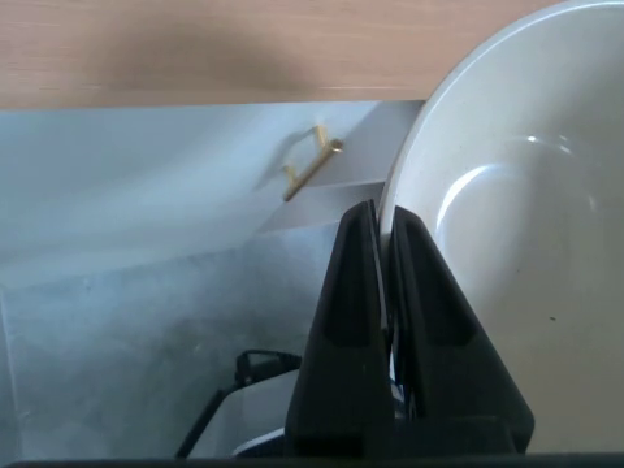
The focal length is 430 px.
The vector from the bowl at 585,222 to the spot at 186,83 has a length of 175 mm.
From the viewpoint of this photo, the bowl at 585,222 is 160 mm away.
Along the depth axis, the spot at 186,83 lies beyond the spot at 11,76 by 25 mm.
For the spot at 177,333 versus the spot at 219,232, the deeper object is the spot at 177,333.
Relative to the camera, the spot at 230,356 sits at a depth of 931 mm.
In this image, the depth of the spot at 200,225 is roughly 569 mm.
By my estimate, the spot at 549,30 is 115 mm from the camera.
